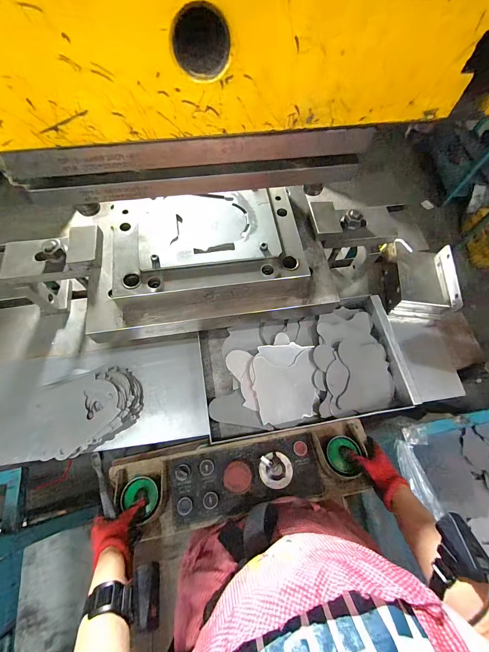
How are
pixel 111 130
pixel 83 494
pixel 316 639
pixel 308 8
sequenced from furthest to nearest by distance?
pixel 83 494, pixel 316 639, pixel 111 130, pixel 308 8

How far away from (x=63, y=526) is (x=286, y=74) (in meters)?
1.01

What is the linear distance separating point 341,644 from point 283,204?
22.23 inches

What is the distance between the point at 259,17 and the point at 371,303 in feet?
1.94

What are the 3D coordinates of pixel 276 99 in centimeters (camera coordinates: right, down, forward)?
(1.6, -11.2, 14.4)

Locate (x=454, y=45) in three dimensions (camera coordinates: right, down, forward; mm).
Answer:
(98, -131, 136)

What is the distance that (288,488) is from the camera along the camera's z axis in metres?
0.60

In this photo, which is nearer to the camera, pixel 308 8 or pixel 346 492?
pixel 308 8

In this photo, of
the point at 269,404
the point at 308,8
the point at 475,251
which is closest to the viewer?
the point at 308,8

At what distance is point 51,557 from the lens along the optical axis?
1.14 meters

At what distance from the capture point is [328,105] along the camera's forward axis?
0.15 meters

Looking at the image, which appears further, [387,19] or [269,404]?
[269,404]

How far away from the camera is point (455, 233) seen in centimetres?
210.5

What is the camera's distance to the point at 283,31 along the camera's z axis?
12.1cm

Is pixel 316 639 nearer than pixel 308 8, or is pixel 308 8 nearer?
pixel 308 8

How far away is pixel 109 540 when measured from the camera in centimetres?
47.1

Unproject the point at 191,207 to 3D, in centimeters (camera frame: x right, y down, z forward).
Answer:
(-9.6, -21.5, 52.7)

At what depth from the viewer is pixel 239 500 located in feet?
1.87

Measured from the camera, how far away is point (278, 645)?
208 millimetres

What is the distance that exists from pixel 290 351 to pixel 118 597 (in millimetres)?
440

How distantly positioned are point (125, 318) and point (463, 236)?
2.43 meters

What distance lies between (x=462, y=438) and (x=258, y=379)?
3.084 feet

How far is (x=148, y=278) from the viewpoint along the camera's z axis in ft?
1.53
